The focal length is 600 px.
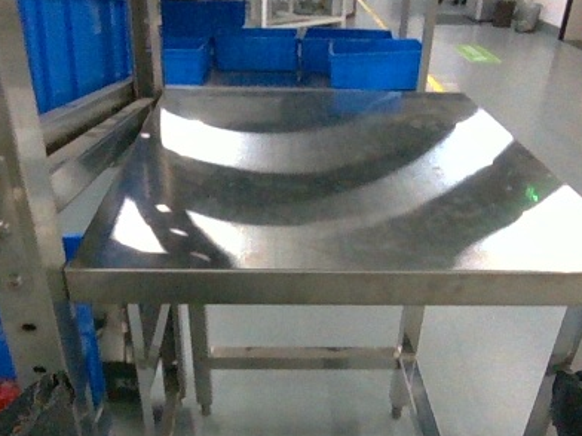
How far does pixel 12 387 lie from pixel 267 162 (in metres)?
0.563

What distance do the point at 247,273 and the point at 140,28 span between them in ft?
2.136

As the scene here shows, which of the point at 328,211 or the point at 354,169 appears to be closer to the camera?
the point at 328,211

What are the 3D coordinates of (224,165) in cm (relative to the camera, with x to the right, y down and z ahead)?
(-8.5, -6.6, 76.6)

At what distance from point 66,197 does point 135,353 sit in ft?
0.570

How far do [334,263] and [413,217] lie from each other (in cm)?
13.3

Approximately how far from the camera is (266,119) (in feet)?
3.097

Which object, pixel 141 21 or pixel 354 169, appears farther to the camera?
pixel 141 21

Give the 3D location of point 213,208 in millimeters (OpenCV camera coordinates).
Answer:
(-85, -9, 648)

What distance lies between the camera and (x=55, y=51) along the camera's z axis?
80.8 cm

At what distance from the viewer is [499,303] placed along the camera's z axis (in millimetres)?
549

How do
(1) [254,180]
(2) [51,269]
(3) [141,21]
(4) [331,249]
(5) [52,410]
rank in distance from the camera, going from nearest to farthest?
1. (5) [52,410]
2. (2) [51,269]
3. (4) [331,249]
4. (1) [254,180]
5. (3) [141,21]

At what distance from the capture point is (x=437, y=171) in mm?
757

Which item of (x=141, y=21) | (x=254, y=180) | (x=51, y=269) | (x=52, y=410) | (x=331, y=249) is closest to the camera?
(x=52, y=410)

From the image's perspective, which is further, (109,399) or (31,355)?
(109,399)

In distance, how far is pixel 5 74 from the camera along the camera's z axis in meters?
0.410

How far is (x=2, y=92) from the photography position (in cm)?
41.0

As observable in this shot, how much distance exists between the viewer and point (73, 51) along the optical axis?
0.867 meters

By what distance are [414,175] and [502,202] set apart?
11.2 centimetres

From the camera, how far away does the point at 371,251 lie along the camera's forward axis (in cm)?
56.8

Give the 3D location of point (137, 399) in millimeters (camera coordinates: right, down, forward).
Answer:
(-162, 192, 608)

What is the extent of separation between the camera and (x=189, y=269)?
526mm

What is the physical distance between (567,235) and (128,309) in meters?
0.436
